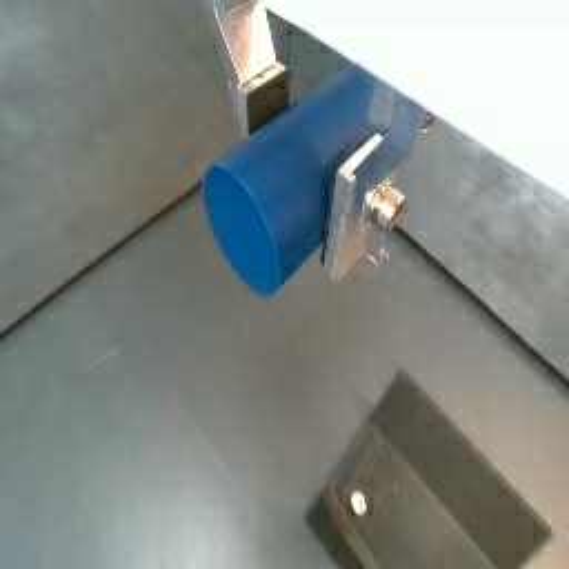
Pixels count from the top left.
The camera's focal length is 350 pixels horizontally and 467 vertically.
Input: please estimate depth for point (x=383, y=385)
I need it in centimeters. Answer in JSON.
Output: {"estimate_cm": 30.0}
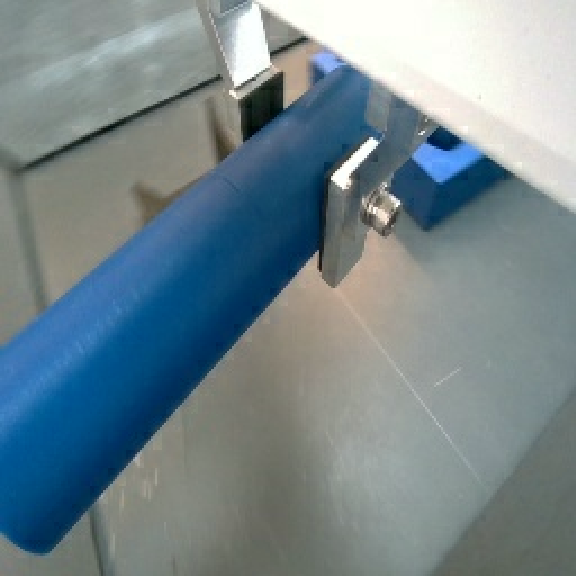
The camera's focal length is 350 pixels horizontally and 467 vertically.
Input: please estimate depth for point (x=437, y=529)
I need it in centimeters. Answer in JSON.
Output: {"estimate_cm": 24.6}
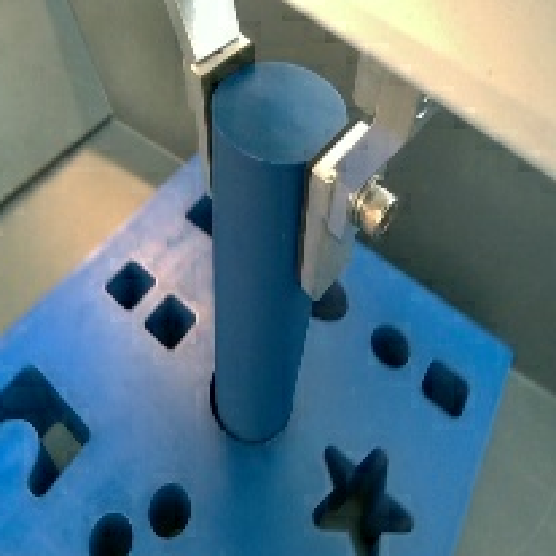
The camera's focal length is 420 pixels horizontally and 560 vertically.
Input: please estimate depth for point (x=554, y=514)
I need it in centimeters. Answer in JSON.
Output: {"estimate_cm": 25.7}
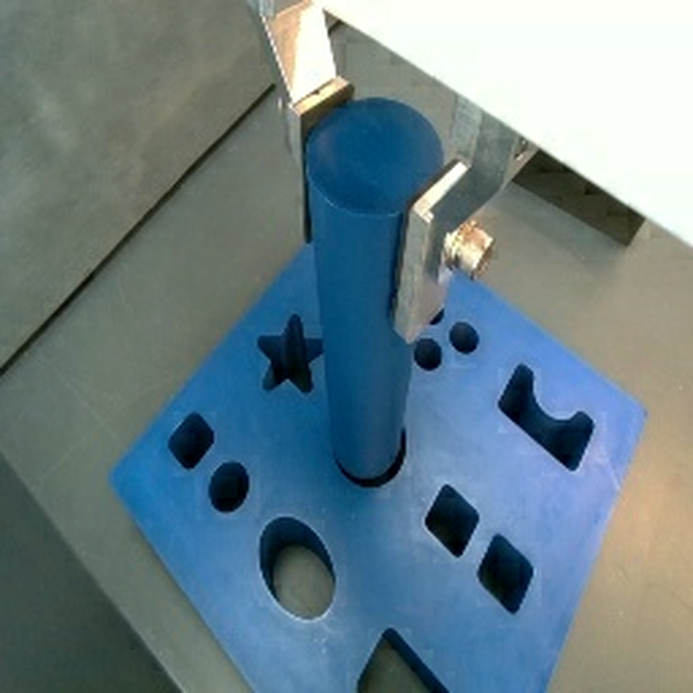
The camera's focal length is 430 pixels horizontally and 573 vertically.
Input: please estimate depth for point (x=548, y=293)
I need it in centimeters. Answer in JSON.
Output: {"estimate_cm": 35.4}
